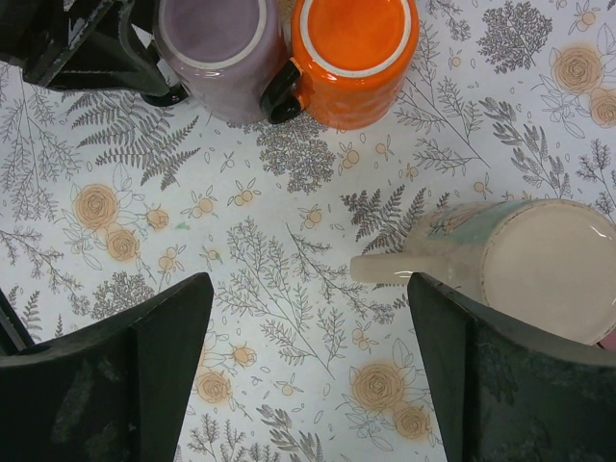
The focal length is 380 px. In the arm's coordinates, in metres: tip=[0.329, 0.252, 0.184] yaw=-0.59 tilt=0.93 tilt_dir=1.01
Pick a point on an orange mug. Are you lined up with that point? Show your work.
Orange mug: at (353, 47)
Going straight down, the gripper lands at: (317, 269)
Error right in the picture ≈ 0.026 m
Error up in the picture ≈ 0.143 m
Picture right, in the arm's axes = (cos(yaw), sin(yaw)) = (cos(-0.59), sin(-0.59)) = (0.831, -0.556)
Picture up, in the arm's axes = (-sin(yaw), cos(yaw)) = (0.556, 0.831)
Move = error right × picture right + error up × picture up = 0.026 × (0.831, -0.556) + 0.143 × (0.556, 0.831) = (0.101, 0.104) m
Goal = tip + move = (0.329, 0.252) + (0.101, 0.104) = (0.430, 0.356) m
Distance to move = √(0.101² + 0.104²) = 0.145 m
Lined up (within 0.02 m)? 0.145 ≥ 0.02, so no
